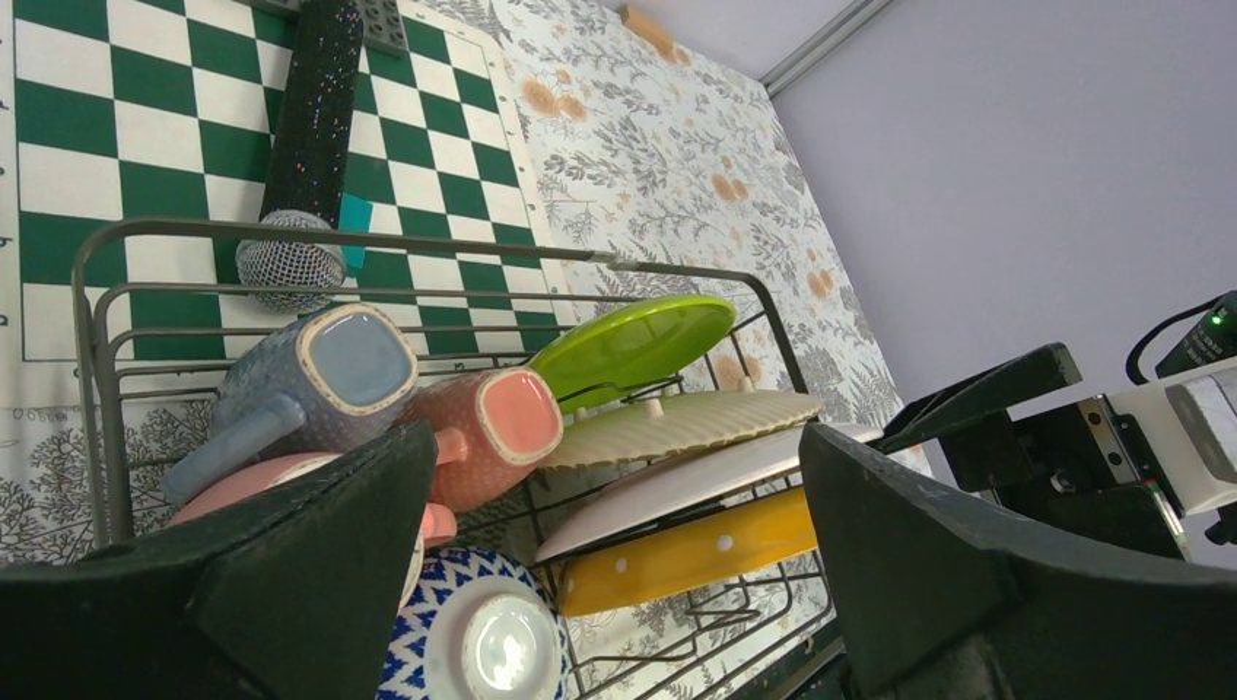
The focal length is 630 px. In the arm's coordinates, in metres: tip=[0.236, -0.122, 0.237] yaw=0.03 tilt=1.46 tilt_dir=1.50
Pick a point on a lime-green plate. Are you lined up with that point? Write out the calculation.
Lime-green plate: pixel (638, 343)
Where the gripper would land if lowered straight down: (309, 587)
Error right in the picture ≈ 0.114 m
Error up in the picture ≈ 0.131 m
Picture right, in the arm's axes = (cos(yaw), sin(yaw)) = (cos(0.03), sin(0.03)) = (1.000, 0.030)
Picture up, in the arm's axes = (-sin(yaw), cos(yaw)) = (-0.030, 1.000)
Move = error right × picture right + error up × picture up = 0.114 × (1.000, 0.030) + 0.131 × (-0.030, 1.000) = (0.110, 0.134) m
Goal = tip + move = (0.236, -0.122) + (0.110, 0.134) = (0.346, 0.012) m
Length of the move = √(0.110² + 0.134²) = 0.173 m
Lined up (within 0.02 m)? 0.173 ≥ 0.02, so no
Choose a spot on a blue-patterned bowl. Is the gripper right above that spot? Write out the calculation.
Blue-patterned bowl: pixel (479, 640)
Where the gripper would land if lowered straight down: (309, 587)
Error right in the picture ≈ 0.051 m
Error up in the picture ≈ -0.027 m
Picture right, in the arm's axes = (cos(yaw), sin(yaw)) = (cos(0.03), sin(0.03)) = (1.000, 0.030)
Picture up, in the arm's axes = (-sin(yaw), cos(yaw)) = (-0.030, 1.000)
Move = error right × picture right + error up × picture up = 0.051 × (1.000, 0.030) + (-0.027) × (-0.030, 1.000) = (0.052, -0.025) m
Goal = tip + move = (0.236, -0.122) + (0.052, -0.025) = (0.288, -0.147) m
Length of the move = √(0.052² + (-0.025)²) = 0.058 m
Lined up (within 0.02 m)? 0.058 ≥ 0.02, so no
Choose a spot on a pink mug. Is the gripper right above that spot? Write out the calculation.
Pink mug: pixel (492, 407)
Where the gripper would land if lowered straight down: (309, 587)
Error right in the picture ≈ 0.027 m
Error up in the picture ≈ 0.061 m
Picture right, in the arm's axes = (cos(yaw), sin(yaw)) = (cos(0.03), sin(0.03)) = (1.000, 0.030)
Picture up, in the arm's axes = (-sin(yaw), cos(yaw)) = (-0.030, 1.000)
Move = error right × picture right + error up × picture up = 0.027 × (1.000, 0.030) + 0.061 × (-0.030, 1.000) = (0.025, 0.062) m
Goal = tip + move = (0.236, -0.122) + (0.025, 0.062) = (0.261, -0.060) m
Length of the move = √(0.025² + 0.062²) = 0.067 m
Lined up (within 0.02 m)? 0.067 ≥ 0.02, so no
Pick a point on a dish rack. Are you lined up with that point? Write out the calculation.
Dish rack: pixel (728, 619)
Where the gripper would land if lowered straight down: (309, 587)
Error right in the picture ≈ 0.303 m
Error up in the picture ≈ 0.016 m, ignoring height (the point only appears below the landing spot because of the viewpoint)
Picture right, in the arm's axes = (cos(yaw), sin(yaw)) = (cos(0.03), sin(0.03)) = (1.000, 0.030)
Picture up, in the arm's axes = (-sin(yaw), cos(yaw)) = (-0.030, 1.000)
Move = error right × picture right + error up × picture up = 0.303 × (1.000, 0.030) + 0.016 × (-0.030, 1.000) = (0.303, 0.025) m
Goal = tip + move = (0.236, -0.122) + (0.303, 0.025) = (0.539, -0.097) m
Length of the move = √(0.303² + 0.025²) = 0.304 m
Lined up (within 0.02 m)? 0.304 ≥ 0.02, so no
